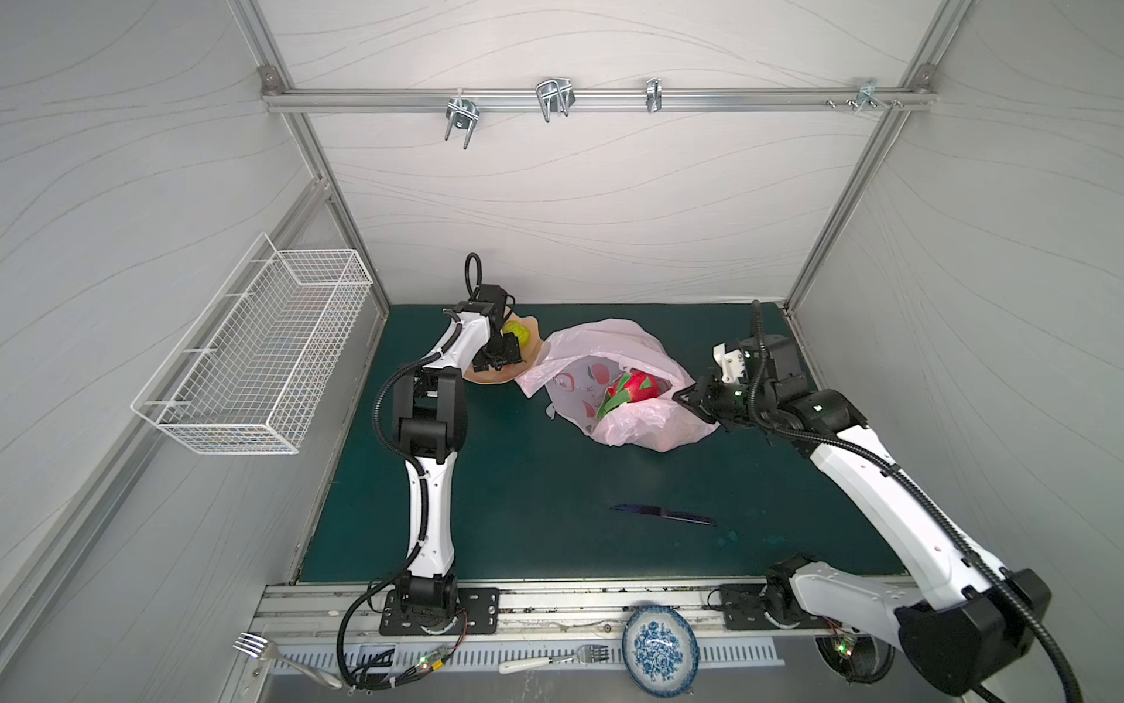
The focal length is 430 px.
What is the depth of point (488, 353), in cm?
88.7
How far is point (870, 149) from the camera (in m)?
0.918
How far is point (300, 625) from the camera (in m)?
0.739
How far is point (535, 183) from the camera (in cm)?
97.1
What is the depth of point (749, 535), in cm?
84.2
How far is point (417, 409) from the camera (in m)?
0.627
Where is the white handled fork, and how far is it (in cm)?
(585, 653), 71.4 cm
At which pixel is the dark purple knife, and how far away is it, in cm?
(648, 509), 87.3 cm
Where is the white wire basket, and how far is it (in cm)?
(298, 310), 78.7 cm
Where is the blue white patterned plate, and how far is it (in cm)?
(661, 647), 71.2 cm
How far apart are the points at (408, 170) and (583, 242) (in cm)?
44.2
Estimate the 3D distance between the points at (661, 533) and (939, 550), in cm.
50.3
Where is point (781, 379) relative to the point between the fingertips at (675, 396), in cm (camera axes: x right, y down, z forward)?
9.5, -4.6, -19.5
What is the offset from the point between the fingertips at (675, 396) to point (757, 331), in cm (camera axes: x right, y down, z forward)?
6.6, -11.1, -18.9
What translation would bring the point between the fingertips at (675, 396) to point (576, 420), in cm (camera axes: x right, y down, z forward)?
-17.6, 6.9, 14.6
